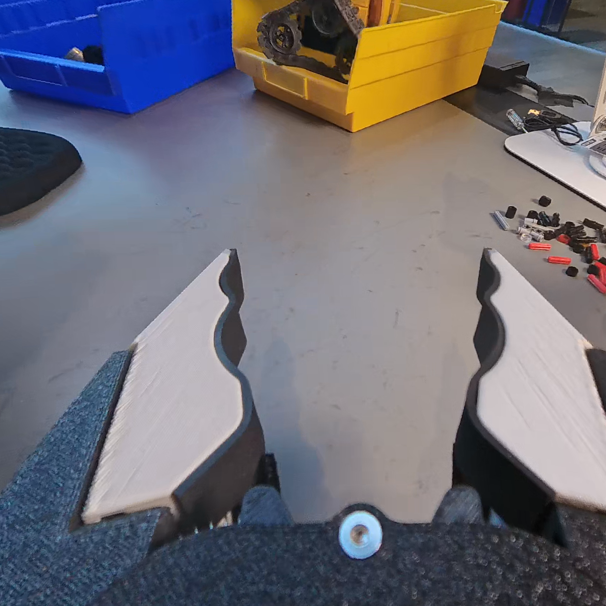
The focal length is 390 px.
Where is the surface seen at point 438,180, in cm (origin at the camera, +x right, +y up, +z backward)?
(13.2, 11.9, -34.7)

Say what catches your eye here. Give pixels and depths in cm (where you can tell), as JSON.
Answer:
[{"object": "blue bin", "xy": [104, 60]}, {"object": "yellow bin", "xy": [402, 65], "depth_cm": 39.9}]

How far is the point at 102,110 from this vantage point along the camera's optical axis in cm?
48.2

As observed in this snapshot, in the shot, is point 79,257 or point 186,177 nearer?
point 79,257

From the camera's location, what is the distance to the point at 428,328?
0.228 metres

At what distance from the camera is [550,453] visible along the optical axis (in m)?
0.061

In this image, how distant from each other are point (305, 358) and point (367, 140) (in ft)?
0.954

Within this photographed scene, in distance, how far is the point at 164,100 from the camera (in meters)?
0.501

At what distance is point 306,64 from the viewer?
1.471 feet

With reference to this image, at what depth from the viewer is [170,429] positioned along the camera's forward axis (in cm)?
7.6

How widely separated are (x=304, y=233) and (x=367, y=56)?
20.5 centimetres

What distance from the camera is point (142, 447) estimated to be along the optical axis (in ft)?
0.240

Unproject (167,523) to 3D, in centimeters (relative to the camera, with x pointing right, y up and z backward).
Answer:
(-1.9, -3.2, -6.3)

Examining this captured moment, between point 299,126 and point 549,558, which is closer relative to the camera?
point 549,558

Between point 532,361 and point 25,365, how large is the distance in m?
0.251

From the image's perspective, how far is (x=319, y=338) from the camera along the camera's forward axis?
0.755 ft

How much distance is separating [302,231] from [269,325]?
0.317 feet

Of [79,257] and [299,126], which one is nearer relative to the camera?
[79,257]
